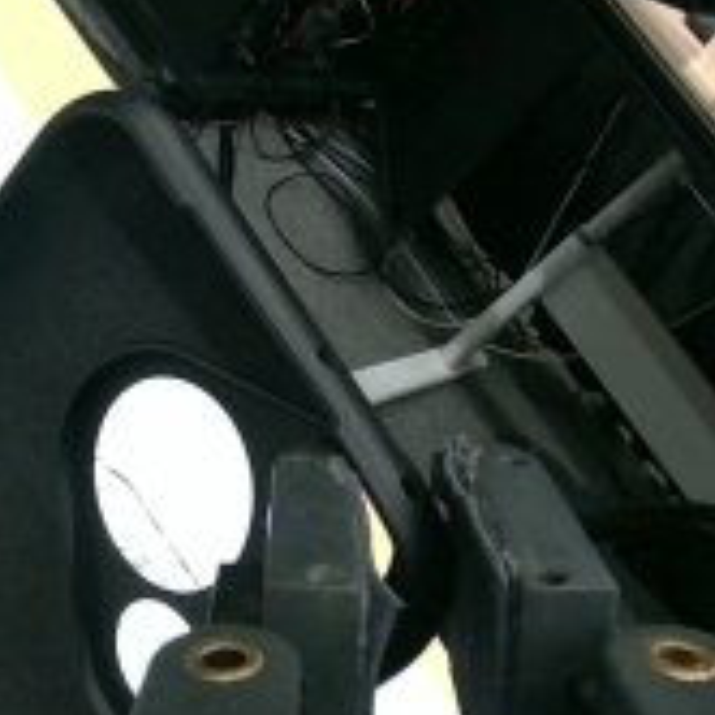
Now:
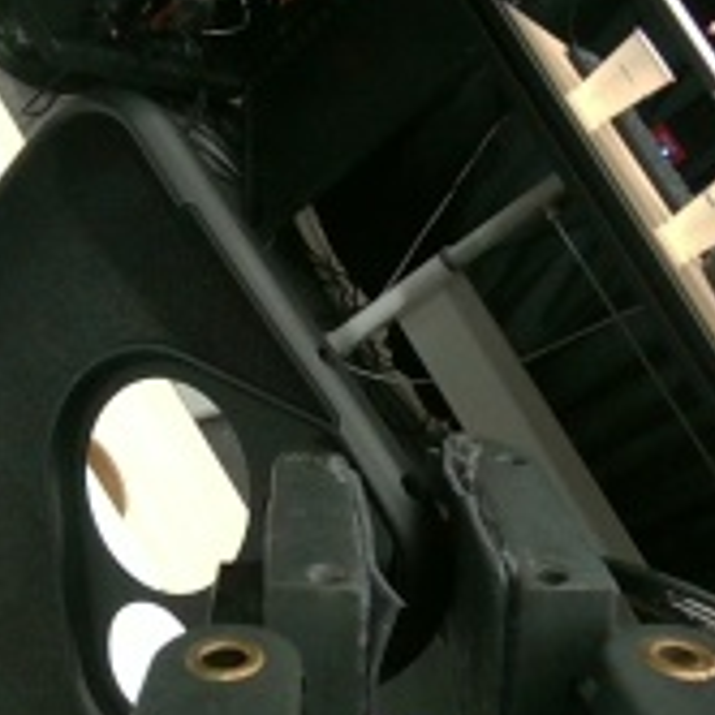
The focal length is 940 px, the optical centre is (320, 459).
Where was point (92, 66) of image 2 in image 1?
[232, 94]
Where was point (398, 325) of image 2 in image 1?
[541, 303]
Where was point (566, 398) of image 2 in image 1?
out of view
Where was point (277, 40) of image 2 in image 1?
[403, 42]
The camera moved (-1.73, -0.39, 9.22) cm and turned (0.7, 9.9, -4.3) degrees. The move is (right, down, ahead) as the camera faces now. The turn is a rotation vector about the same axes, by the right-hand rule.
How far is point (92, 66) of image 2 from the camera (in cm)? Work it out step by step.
Same point in image 1: (232, 94)
Lens distortion: small
Corrected for the turn = (232, 94) rotated by (-0.7, -9.9, 4.3) degrees = (93, 85)
Parallax in y = 85 − 66 = 19 px
Pixels from centre = 85 − 459 = -374 px
Depth = (focal length × move down − pixels from centre × move ahead) / parallax = (940 × (-0.39) − (-374) × 9.22) / 19 = (-366.6 − (-3448.28)) / 19 = 3081.68 / 19 = 162.2 cm
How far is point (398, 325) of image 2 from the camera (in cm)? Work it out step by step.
Same point in image 1: (541, 303)
Lens distortion: small
Corrected for the turn = (541, 303) rotated by (-0.7, -9.9, 4.3) degrees = (385, 329)
Parallax in x = 385 − 398 = -13 px
Pixels from centre = 385 − 320 = 65 px
Depth = (focal length × move right − pixels from centre × move ahead) / parallax = (940 × (-1.73) − 65 × 9.22) / (-13) = (-1626.2 − 599.3) / (-13) = -2225.5 / (-13) = 171.2 cm
